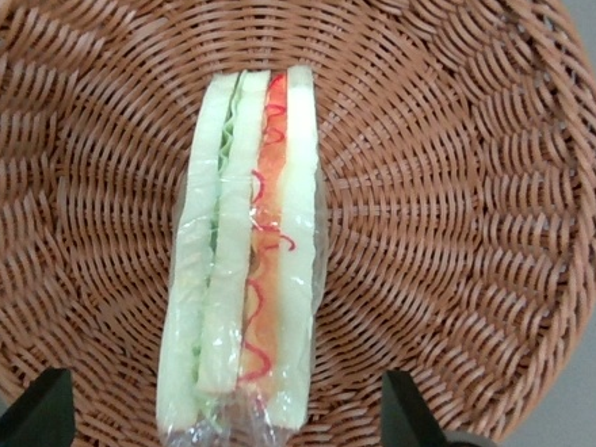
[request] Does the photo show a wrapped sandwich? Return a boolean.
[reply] true
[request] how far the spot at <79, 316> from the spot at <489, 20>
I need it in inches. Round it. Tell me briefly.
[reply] 9 in or so.
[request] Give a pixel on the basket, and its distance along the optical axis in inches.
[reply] <484, 149>, 10 in
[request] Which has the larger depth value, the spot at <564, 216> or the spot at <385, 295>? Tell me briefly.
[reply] The spot at <385, 295> sits farther back.
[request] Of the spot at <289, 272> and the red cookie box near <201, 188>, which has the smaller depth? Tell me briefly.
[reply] This photo doesn't show any red cookie box.
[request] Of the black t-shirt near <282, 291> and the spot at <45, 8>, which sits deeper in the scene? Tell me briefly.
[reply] I don't see any black t-shirt in this image.
